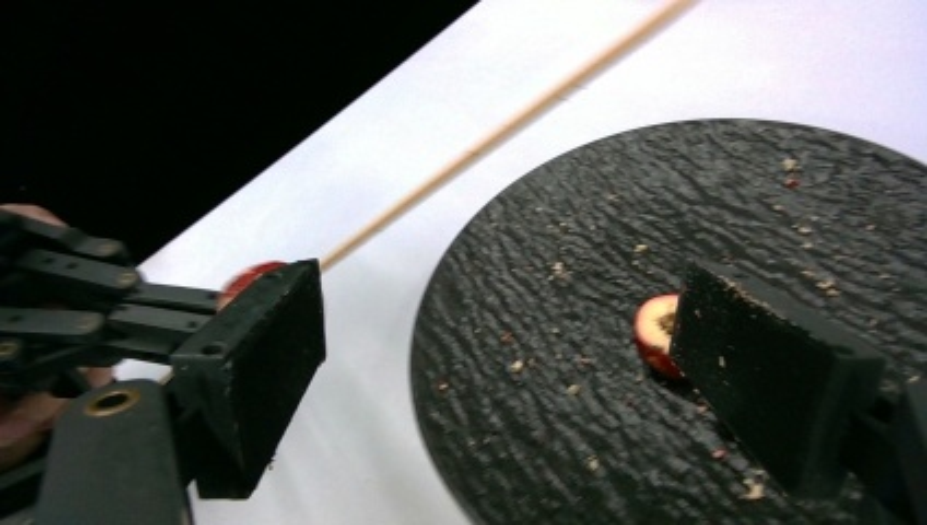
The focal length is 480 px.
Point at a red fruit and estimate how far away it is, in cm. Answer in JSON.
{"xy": [654, 320], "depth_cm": 16.9}
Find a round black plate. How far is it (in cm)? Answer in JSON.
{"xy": [571, 440], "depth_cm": 16.9}
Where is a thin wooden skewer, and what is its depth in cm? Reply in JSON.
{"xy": [549, 97], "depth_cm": 34.9}
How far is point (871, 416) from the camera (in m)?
0.062
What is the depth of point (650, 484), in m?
0.149
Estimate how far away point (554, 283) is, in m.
0.220
